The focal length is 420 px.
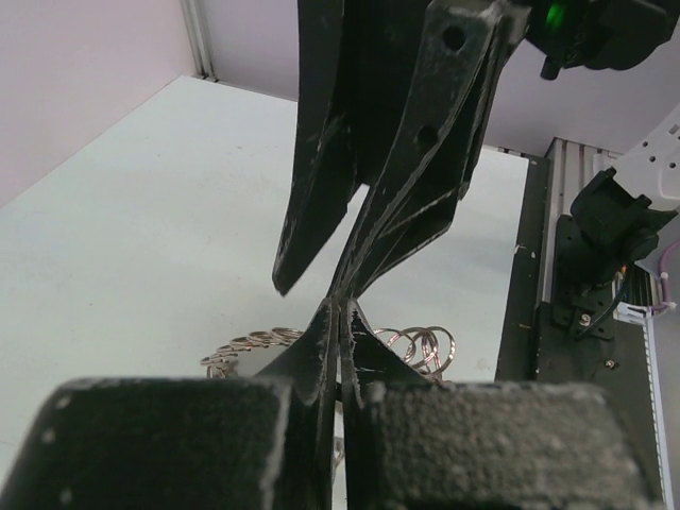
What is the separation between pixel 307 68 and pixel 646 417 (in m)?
0.481

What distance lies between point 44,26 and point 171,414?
76.3cm

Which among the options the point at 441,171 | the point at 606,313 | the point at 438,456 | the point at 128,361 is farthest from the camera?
the point at 606,313

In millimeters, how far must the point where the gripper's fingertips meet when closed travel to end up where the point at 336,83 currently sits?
87

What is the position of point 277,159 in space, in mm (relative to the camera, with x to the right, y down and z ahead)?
(-110, -165, 697)

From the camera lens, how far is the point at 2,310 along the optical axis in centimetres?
48.6

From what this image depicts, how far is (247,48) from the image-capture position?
86.1 centimetres

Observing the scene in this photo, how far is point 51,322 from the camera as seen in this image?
47.8cm

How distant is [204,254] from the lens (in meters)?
0.556

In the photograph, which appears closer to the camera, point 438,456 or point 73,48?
point 438,456

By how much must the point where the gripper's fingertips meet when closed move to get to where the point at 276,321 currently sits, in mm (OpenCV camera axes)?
(-77, 57, 341)

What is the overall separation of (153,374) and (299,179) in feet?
1.181

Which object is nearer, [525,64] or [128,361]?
[128,361]

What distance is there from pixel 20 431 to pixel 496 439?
0.513 m

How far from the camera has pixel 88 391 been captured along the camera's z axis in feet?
0.111

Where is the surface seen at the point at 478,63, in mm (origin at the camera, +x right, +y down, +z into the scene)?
(45, -65, 137)

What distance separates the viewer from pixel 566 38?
0.220m

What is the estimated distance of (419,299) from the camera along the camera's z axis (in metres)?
0.520

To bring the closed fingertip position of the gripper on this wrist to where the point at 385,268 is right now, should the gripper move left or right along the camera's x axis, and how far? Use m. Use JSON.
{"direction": "right", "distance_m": 0.021}

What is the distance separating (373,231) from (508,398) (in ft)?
0.435

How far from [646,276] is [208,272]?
581 mm

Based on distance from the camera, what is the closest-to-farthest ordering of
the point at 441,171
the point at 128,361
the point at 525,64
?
the point at 441,171
the point at 128,361
the point at 525,64

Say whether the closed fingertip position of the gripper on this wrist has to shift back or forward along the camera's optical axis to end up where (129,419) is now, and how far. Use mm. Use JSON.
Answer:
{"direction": "back", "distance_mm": 117}

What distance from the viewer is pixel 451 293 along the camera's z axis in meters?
0.528

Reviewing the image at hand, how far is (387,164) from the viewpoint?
156 millimetres

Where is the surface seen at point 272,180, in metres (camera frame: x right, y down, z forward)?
(-0.113, -0.125, 0.662)

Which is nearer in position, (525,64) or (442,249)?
(442,249)
